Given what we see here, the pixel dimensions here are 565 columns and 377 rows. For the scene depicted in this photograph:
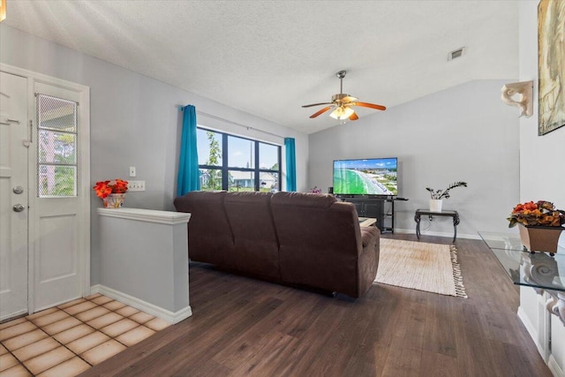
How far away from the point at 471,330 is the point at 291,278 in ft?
4.76

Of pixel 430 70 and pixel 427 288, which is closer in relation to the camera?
pixel 427 288

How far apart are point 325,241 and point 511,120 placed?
4869mm

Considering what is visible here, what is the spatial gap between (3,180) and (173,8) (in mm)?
1929

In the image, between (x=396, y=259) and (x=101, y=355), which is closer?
(x=101, y=355)

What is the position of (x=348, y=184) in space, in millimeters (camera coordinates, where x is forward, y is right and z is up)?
(6074, 1484, 80)

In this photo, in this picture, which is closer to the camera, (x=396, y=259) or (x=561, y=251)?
(x=561, y=251)

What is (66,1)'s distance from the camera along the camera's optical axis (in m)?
1.97

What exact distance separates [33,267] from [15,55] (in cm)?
175

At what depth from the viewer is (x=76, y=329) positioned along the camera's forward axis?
6.59 feet

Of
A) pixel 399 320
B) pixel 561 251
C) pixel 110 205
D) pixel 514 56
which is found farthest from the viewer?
pixel 514 56

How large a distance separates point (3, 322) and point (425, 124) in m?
6.65

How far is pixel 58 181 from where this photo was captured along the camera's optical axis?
8.05ft

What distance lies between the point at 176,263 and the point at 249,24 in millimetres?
2235

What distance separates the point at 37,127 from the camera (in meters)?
2.32

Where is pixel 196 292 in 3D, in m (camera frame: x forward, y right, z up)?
(2.62, -0.84, -1.01)

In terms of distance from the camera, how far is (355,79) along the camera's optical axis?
13.6ft

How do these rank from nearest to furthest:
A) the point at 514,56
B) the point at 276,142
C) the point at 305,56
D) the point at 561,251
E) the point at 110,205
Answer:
the point at 561,251 < the point at 110,205 < the point at 305,56 < the point at 514,56 < the point at 276,142

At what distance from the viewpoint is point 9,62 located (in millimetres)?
2146

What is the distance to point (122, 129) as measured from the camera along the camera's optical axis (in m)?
2.91

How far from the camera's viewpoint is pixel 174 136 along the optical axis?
11.6 feet

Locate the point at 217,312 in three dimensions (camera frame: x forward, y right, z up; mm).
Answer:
(2227, -537, -1022)

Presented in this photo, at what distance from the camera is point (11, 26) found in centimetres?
214
